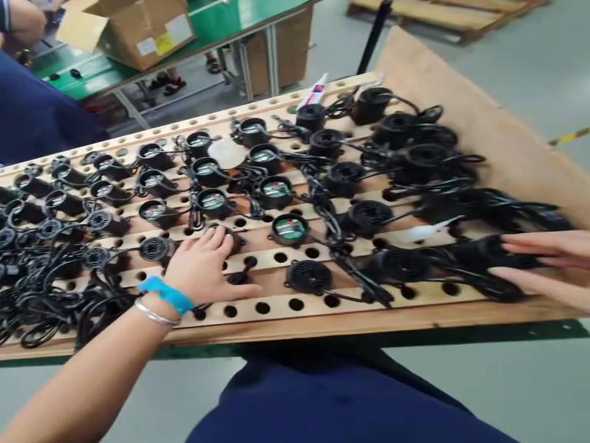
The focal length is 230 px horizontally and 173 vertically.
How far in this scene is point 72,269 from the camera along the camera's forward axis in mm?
384

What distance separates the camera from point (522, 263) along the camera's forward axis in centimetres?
36.9

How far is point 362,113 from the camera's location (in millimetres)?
546

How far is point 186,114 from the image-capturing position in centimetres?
164.6

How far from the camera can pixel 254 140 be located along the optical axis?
1.636 ft

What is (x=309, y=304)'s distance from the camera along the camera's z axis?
1.324 ft

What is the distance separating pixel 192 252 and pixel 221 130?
1.439 ft

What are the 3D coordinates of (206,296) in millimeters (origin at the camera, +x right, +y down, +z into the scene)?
(-103, 119, 264)

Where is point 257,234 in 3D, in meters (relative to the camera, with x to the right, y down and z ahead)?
(-0.073, 0.033, 0.449)

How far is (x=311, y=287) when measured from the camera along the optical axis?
0.347 meters

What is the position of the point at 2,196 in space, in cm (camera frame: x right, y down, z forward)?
(-76.7, -8.8, 40.6)

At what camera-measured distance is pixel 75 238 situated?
0.427 metres

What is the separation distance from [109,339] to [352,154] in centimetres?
53.6

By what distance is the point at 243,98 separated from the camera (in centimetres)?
162.9

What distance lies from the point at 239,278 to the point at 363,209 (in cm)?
24.3
